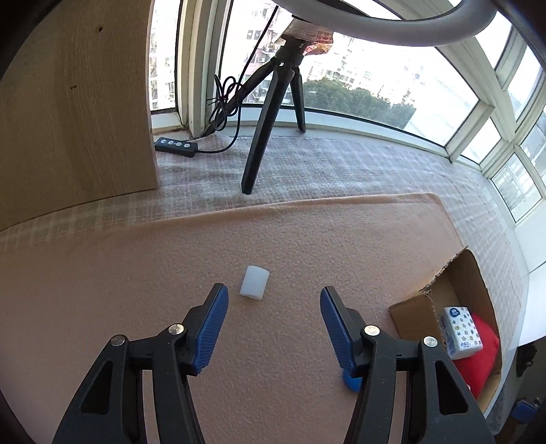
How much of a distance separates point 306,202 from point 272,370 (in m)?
0.20

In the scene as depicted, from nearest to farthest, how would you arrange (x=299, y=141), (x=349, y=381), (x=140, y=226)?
(x=349, y=381)
(x=140, y=226)
(x=299, y=141)

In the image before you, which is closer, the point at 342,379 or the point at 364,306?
the point at 342,379

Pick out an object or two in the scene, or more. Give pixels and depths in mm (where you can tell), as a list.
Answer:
- cardboard box (410, 307): 180 mm
- tissue pack (461, 331)
- small white cap (254, 282): 189 mm
- pink mat (102, 290): 154 mm
- blue round case (351, 383): 154 mm
- red pouch (488, 355)

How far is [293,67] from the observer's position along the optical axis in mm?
200

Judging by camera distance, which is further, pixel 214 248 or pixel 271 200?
pixel 271 200

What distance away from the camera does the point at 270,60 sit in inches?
7.43

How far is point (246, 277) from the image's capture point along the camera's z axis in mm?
191

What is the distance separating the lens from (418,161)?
17.96 inches

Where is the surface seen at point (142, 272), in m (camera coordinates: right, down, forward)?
(-0.130, 0.039, 0.177)

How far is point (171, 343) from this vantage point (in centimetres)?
6.3

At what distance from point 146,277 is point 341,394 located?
0.738 feet

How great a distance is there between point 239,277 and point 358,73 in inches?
17.65

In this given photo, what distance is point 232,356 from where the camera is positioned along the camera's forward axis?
160 millimetres

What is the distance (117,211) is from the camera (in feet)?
0.66

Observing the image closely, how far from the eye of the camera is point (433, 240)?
29.8 cm

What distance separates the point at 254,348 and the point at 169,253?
0.12 m

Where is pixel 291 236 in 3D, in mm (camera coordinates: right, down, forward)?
(20, 4, 236)
